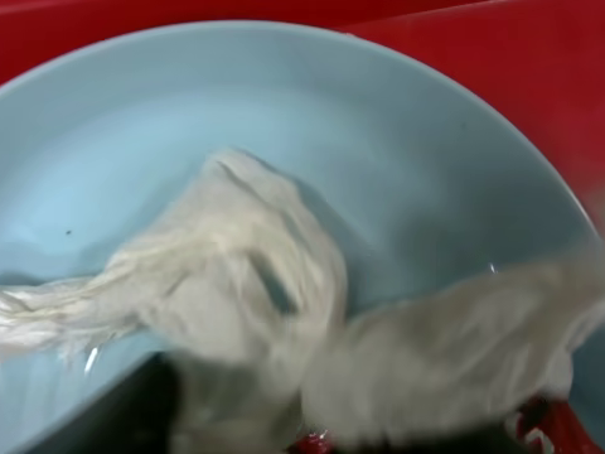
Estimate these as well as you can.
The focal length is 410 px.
the surface at (x=43, y=93) or the surface at (x=421, y=168) nearer to camera
Answer in a sentence.
=> From the camera's viewpoint, the closer of the surface at (x=43, y=93) and the surface at (x=421, y=168) is the surface at (x=43, y=93).
Distance, the surface at (x=397, y=129) to the surface at (x=421, y=168)? Measure in cm. Answer in a sentence.
=> The distance separating the surface at (x=397, y=129) and the surface at (x=421, y=168) is roughly 1.2 cm.
depth of the surface at (x=173, y=300)
Measure in cm. Answer in a sentence.
=> From the look of it, the surface at (x=173, y=300) is 9.2 cm from the camera.
Length of the straight line joining the surface at (x=43, y=93) and the surface at (x=227, y=76)? Measure in cm. Answer in a sentence.
=> The distance of the surface at (x=43, y=93) from the surface at (x=227, y=76) is about 3.9 cm.
Camera distance of the surface at (x=192, y=170)? Measure in cm. Answer in a sentence.
=> From where the picture was taken, the surface at (x=192, y=170) is about 10.0 cm away.
How far does the surface at (x=397, y=129) lie from the point of view of this shot? Measure in cm. Answer in a sentence.
=> From the look of it, the surface at (x=397, y=129) is 10.3 cm from the camera.
Give the depth of the surface at (x=39, y=212) relative to the camera. Measure in cm. Answer in a sentence.
=> The camera depth at the surface at (x=39, y=212) is 9.2 cm.
